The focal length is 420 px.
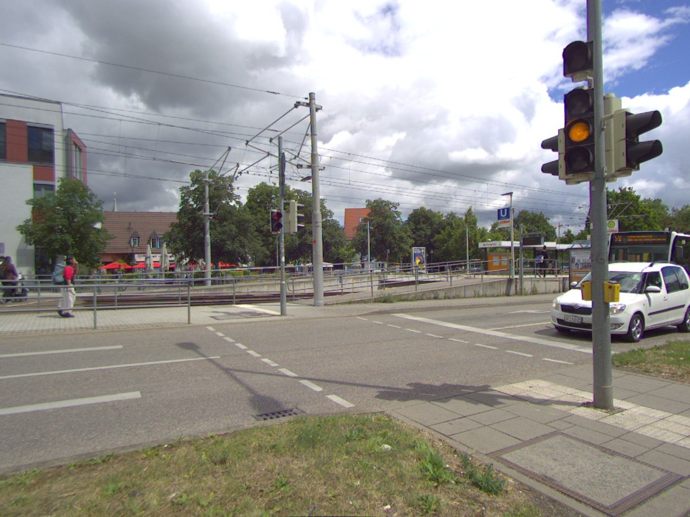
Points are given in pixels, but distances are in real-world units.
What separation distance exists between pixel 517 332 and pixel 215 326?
21.5ft

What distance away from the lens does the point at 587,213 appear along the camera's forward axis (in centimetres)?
447

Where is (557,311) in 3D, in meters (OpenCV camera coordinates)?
(4.55, 1.10, 9.21)

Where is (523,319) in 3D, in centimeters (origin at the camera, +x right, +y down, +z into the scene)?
(467, 156, 1125)

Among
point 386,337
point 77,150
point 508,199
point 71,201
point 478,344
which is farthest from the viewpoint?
point 77,150

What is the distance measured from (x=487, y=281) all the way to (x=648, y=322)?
10.1 meters

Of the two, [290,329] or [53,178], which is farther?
[53,178]

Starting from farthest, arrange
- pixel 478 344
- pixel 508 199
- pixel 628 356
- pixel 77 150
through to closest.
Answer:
pixel 77 150
pixel 508 199
pixel 478 344
pixel 628 356

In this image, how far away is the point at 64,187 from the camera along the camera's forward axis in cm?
2787

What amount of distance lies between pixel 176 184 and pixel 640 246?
29.0m

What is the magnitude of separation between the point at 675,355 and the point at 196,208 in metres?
29.0

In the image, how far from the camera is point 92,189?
28.5m

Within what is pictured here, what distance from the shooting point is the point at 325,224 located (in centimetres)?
3621

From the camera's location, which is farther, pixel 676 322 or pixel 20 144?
pixel 20 144

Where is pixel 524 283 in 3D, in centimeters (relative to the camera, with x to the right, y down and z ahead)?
(884, 120, 2115)

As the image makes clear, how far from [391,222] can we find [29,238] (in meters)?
29.0

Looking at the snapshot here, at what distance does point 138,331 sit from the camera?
27.4ft

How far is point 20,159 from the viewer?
2945 centimetres

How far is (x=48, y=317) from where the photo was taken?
9892 mm

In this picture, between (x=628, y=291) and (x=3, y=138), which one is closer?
(x=628, y=291)

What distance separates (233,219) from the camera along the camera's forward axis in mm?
32529

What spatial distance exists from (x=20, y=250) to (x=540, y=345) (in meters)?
34.2

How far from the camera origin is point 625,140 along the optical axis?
420 centimetres
